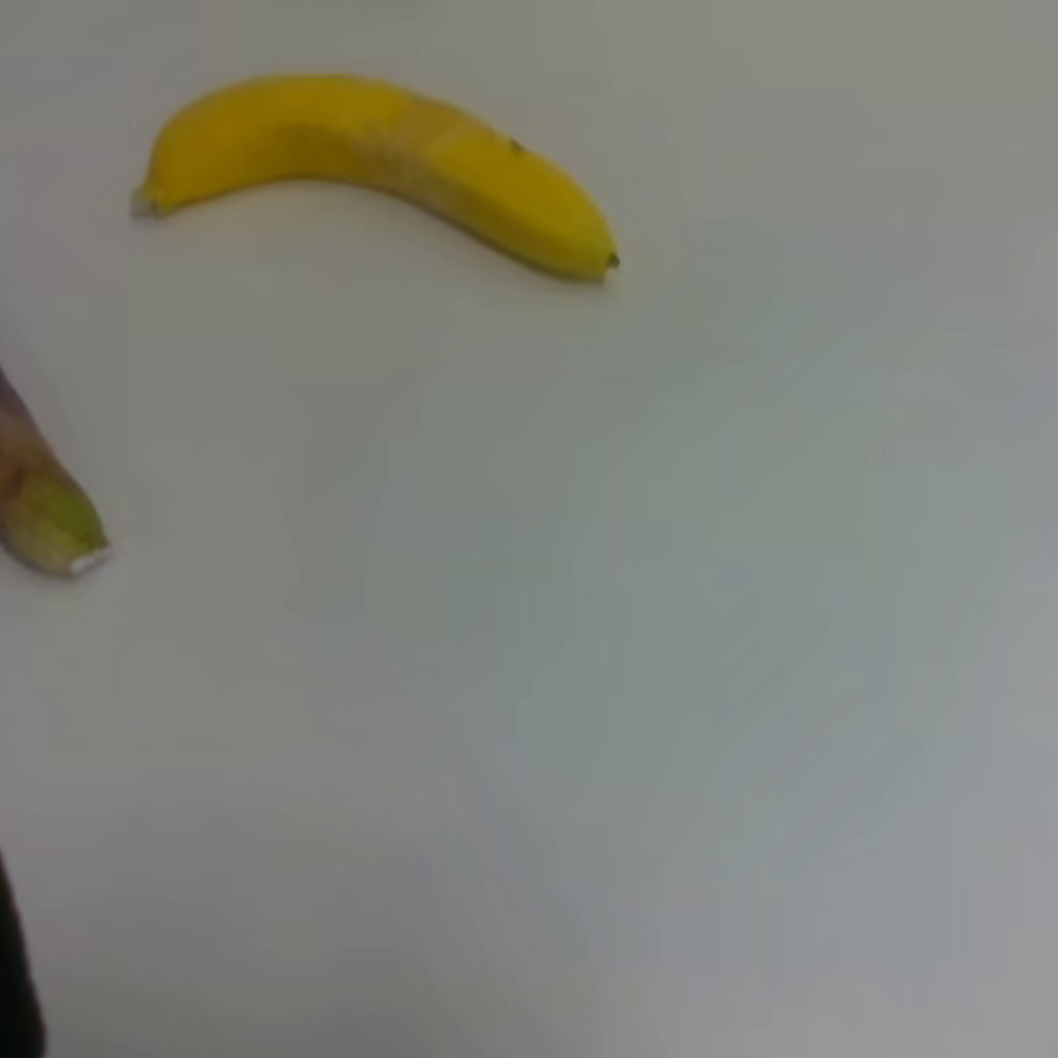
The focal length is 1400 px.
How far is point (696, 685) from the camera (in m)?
0.41
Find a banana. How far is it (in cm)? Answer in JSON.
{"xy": [363, 131], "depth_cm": 50.6}
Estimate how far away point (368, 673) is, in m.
0.42
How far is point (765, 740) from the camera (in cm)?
40.6
